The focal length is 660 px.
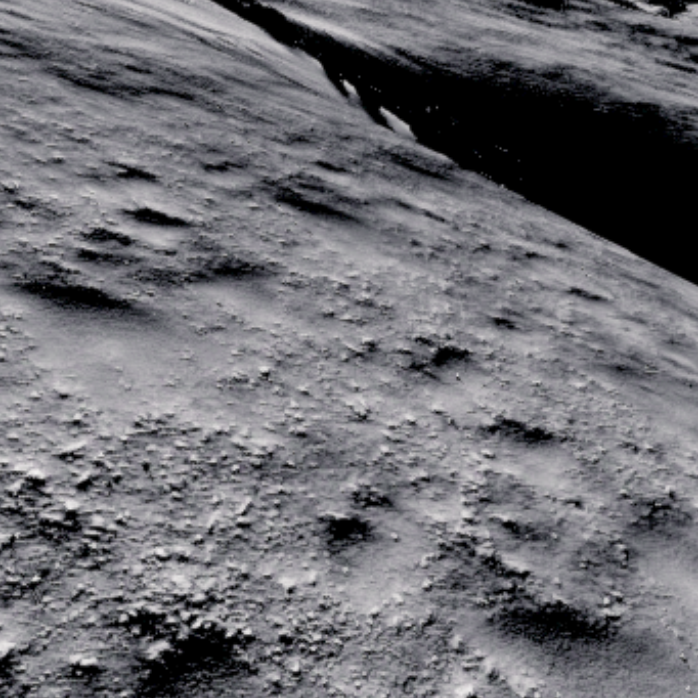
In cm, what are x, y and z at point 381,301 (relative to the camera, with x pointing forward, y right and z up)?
(698, 29, 50)

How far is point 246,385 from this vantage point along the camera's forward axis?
4.95 meters

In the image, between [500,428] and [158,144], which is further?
[158,144]

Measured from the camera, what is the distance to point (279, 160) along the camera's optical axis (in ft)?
31.5

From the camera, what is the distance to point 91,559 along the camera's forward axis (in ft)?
10.7

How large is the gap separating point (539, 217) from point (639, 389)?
559cm

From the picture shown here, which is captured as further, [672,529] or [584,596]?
[672,529]

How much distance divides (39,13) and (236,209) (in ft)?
26.8

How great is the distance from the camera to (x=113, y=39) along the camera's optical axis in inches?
479

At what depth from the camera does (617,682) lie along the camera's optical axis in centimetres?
407

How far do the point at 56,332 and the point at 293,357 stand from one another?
1936 millimetres

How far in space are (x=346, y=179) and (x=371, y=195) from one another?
538 mm

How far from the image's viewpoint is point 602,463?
5991 mm

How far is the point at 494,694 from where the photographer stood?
3655 mm

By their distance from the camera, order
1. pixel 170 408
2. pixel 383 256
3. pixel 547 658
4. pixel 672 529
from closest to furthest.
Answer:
pixel 547 658 < pixel 170 408 < pixel 672 529 < pixel 383 256

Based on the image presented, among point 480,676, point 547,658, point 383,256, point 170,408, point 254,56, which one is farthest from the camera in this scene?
point 254,56

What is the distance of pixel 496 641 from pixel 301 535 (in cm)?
123

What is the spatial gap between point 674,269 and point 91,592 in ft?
280

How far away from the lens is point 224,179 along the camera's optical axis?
324 inches

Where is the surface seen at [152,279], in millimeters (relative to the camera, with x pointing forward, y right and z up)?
(5671, -1789, 633)

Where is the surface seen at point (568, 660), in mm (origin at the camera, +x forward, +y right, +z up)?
(4057, 1212, -1779)

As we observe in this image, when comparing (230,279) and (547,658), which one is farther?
(230,279)

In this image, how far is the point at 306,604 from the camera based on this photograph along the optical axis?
3609 millimetres
